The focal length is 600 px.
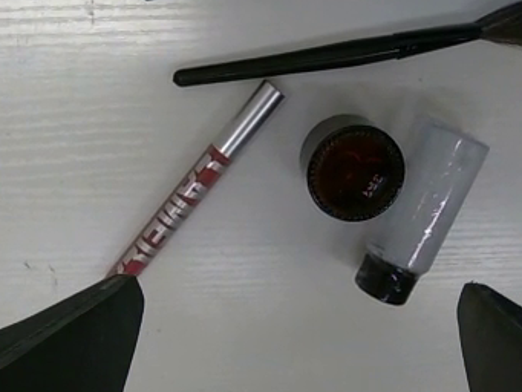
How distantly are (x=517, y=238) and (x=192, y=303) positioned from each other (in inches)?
7.11

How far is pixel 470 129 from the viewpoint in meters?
0.301

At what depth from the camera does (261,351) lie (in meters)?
0.331

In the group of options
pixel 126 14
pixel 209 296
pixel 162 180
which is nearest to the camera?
pixel 126 14

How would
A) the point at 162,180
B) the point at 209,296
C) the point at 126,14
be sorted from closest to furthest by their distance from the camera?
the point at 126,14
the point at 162,180
the point at 209,296

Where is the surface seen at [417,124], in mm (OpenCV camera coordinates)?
(78, -36, 297)

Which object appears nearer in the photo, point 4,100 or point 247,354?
point 4,100

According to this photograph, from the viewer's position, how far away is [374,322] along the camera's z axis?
0.331 meters

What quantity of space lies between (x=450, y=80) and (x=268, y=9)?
0.312 ft

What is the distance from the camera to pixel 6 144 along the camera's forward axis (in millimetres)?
290

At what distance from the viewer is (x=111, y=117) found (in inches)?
11.37

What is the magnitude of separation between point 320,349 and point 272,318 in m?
0.035

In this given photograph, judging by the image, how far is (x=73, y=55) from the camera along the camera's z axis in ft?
0.919

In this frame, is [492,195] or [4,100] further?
[492,195]

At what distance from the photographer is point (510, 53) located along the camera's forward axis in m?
0.290

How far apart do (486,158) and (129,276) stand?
21.8cm

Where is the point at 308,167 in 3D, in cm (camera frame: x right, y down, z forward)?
(2.2, -1.3, 27.1)

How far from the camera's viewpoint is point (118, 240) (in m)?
0.307

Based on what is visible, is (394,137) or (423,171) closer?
(423,171)

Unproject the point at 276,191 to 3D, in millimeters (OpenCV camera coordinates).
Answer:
(8, -3, 304)

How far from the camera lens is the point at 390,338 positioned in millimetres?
334

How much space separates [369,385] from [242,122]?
6.79 inches

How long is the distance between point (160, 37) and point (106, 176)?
0.071m
